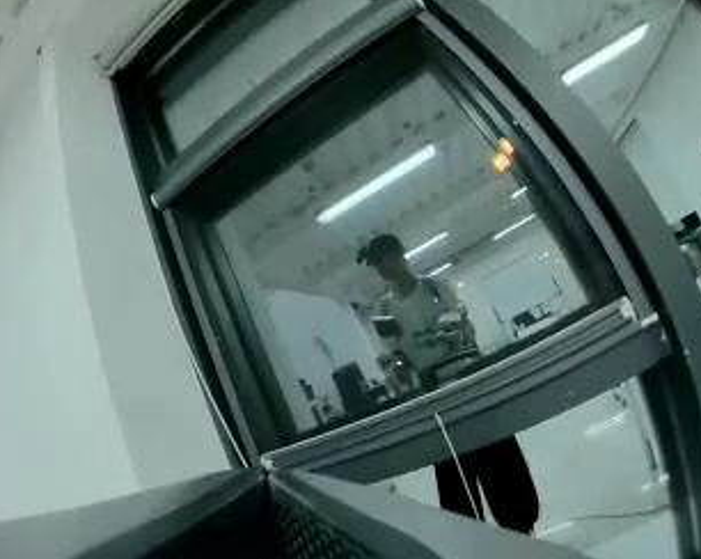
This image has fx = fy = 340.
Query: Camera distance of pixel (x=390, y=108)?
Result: 74.0 centimetres
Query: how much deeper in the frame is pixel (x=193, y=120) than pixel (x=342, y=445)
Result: 46.2 centimetres
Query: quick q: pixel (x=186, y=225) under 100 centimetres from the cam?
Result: yep
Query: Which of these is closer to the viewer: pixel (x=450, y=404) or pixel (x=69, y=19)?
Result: pixel (x=450, y=404)
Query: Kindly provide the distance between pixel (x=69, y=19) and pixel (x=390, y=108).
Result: 110.0 centimetres
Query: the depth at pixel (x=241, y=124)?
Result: 73.2 centimetres
